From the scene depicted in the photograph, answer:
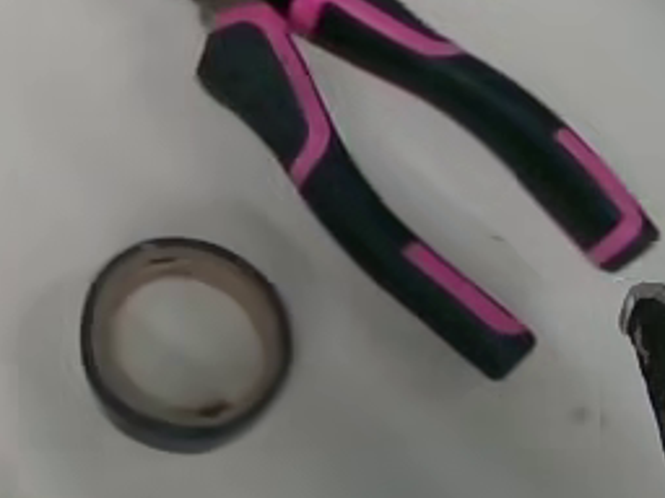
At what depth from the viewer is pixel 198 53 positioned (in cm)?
24.3

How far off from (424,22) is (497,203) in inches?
2.01

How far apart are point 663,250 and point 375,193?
66 mm

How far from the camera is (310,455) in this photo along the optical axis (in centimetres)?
20.5

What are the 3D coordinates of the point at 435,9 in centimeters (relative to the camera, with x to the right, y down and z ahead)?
(2.4, -5.9, 25.5)

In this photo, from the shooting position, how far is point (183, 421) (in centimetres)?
19.8

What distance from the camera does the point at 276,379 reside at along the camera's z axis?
0.204 m

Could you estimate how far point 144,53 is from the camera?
242 millimetres

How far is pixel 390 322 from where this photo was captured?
0.218 metres

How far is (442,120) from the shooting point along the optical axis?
0.241 m

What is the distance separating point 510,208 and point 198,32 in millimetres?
84

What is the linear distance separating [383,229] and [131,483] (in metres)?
0.071

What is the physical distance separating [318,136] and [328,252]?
0.085 feet

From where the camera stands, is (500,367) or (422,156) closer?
(500,367)

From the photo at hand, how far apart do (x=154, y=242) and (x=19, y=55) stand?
65 mm

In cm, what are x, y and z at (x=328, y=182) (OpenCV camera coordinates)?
(-0.1, -1.4, 21.1)

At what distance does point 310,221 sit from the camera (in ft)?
0.743

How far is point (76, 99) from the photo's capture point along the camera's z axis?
0.234 metres

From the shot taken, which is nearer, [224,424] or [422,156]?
[224,424]

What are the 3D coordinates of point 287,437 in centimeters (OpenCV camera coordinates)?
(-1.0, 3.8, 20.6)
